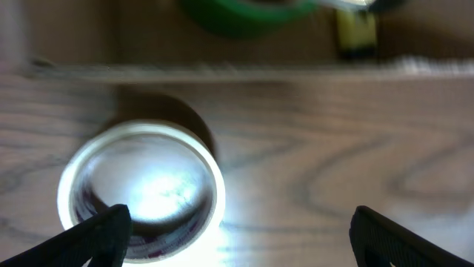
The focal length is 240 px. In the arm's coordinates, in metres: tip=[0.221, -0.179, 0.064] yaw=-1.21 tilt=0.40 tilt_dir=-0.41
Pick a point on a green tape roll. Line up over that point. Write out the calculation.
Green tape roll: at (226, 23)
Spot straight below the gripper: (213, 176)
Error right in the picture ≈ 0.009 m
Error up in the picture ≈ 0.090 m
Picture right, in the arm's axes = (cos(yaw), sin(yaw)) = (cos(-1.21), sin(-1.21)) = (0.353, -0.936)
Picture up, in the arm's axes = (-sin(yaw), cos(yaw)) = (0.936, 0.353)
Move = error right × picture right + error up × picture up = 0.009 × (0.353, -0.936) + 0.090 × (0.936, 0.353) = (0.087, 0.023) m
Goal = tip + move = (0.221, -0.179) + (0.087, 0.023) = (0.308, -0.156) m
Length of the move = √(0.087² + 0.023²) = 0.090 m
Lined up before moving (within 0.02 m)? 0.090 ≥ 0.02, so no
